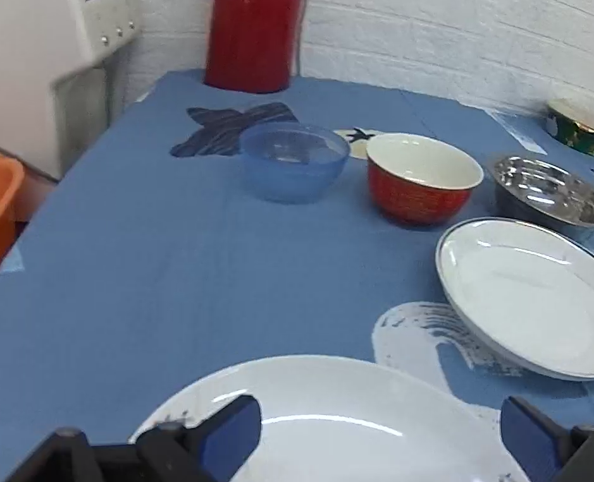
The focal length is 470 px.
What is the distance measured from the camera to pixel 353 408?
0.678 ft

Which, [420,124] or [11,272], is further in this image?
[420,124]

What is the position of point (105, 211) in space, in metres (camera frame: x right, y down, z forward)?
(-0.164, -0.028, 0.379)

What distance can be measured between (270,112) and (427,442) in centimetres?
49.8

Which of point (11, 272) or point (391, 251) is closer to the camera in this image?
point (11, 272)

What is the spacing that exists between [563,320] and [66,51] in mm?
625

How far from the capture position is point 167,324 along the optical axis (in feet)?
0.928

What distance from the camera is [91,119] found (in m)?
0.733

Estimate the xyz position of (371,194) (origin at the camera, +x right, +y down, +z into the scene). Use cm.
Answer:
(6.4, -4.1, 41.1)

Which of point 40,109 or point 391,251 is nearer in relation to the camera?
point 391,251

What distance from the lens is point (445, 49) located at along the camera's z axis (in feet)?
2.466

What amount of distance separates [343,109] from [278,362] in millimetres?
510

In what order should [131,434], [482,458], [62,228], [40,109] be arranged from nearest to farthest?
[482,458] → [131,434] → [62,228] → [40,109]

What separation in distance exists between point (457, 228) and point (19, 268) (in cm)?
33.7

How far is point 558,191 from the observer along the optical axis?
45.0 centimetres

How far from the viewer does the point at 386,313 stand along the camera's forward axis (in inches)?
12.20

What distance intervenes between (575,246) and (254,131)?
0.308 meters

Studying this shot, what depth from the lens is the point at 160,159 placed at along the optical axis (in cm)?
46.5

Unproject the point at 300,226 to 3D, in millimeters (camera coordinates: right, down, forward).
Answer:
(3, -12, 387)

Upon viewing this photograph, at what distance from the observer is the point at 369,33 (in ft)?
2.436

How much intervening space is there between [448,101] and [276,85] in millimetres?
309

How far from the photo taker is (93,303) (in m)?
0.291

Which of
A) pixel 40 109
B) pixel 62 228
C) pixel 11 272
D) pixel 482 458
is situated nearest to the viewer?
pixel 482 458
